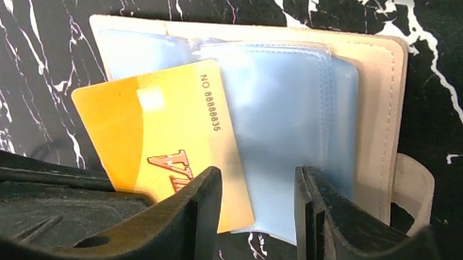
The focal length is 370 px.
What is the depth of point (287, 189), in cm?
15.8
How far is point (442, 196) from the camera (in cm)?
12.9
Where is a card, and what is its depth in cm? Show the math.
Pixel: (158, 126)
Opposite edges: (105, 171), (235, 141)
Size in the image = √((235 − 105)² + (171 − 141)²) = 133 px
Physical size ≈ 5.3 cm
Depth = focal length × physical size / size in the image = 370 × 5.3 / 133 = 14.7 cm
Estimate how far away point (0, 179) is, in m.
0.14
